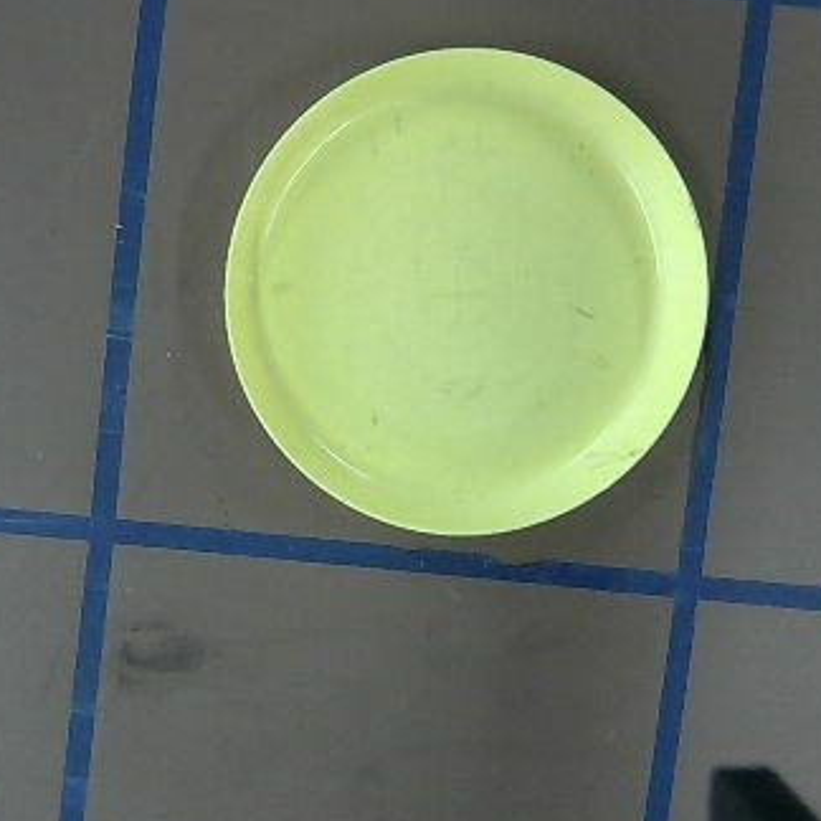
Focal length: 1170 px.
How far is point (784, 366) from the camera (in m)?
0.470
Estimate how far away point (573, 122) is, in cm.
45.0
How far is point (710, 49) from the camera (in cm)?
46.0
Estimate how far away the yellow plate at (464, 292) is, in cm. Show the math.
Physical size ≈ 18.6 cm
Opposite edges: (466, 49), (466, 535)
Apparent size = 535 − 49 = 486 px
Depth = focal length × physical size / apparent size = 1170 × 18.6 / 486 = 44.8 cm
